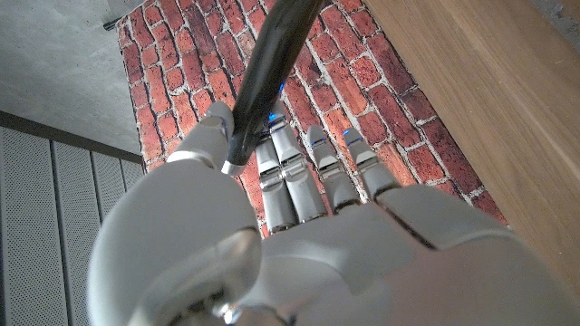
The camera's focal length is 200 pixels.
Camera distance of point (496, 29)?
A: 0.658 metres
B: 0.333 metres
B
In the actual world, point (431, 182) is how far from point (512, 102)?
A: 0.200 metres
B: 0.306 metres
A
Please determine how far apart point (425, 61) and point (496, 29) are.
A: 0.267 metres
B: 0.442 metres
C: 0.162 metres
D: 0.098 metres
C
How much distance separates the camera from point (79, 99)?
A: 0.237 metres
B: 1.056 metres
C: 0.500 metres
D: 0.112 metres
B
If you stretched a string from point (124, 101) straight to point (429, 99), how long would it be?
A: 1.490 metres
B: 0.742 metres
A
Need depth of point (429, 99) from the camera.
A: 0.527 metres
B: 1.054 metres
A
